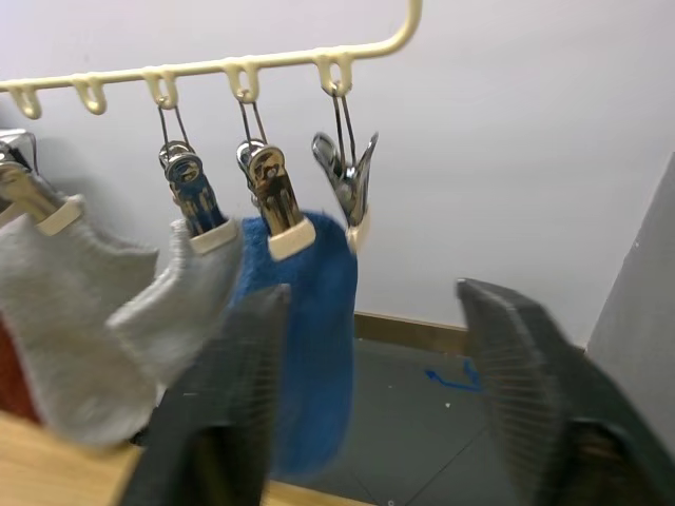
closest to lens, point (23, 245) or point (468, 311) = point (468, 311)
point (540, 372) distance from lens = 2.7 inches
range point (23, 245) to point (228, 389) = 8.6 inches
depth to point (264, 314) = 3.3 inches
